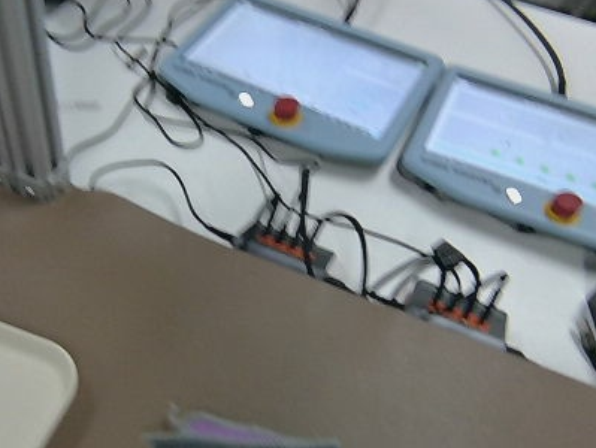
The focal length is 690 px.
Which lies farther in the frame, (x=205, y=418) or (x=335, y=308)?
(x=335, y=308)

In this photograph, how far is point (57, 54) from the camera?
2.804 ft

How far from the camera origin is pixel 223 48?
2.856 feet

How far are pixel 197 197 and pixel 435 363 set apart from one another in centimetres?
32.2

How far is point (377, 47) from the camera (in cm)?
91.2

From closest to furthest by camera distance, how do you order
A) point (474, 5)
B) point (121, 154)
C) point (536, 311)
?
point (536, 311) < point (121, 154) < point (474, 5)

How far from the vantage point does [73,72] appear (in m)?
0.84

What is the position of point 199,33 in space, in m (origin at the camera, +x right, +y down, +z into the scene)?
(-0.125, -0.241, 0.883)

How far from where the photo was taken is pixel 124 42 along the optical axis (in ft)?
2.91

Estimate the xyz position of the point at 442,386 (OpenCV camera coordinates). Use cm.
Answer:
(10.5, 11.8, 50.7)

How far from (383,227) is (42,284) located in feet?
1.19

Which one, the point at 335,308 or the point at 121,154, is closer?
the point at 335,308

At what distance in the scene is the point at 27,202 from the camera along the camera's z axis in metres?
0.56

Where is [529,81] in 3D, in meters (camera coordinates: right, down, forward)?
(0.301, -0.185, 0.946)

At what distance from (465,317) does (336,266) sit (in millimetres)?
131

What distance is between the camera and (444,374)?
1.685ft

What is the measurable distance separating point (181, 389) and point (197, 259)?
11.5 cm

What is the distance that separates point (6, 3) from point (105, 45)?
46.0 cm

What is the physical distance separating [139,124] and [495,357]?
1.550 feet

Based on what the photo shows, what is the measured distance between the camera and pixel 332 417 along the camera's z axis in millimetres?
477

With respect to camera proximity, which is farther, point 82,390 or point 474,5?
point 474,5

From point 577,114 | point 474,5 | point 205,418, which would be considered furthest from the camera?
point 474,5

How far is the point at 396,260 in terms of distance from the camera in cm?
70.1
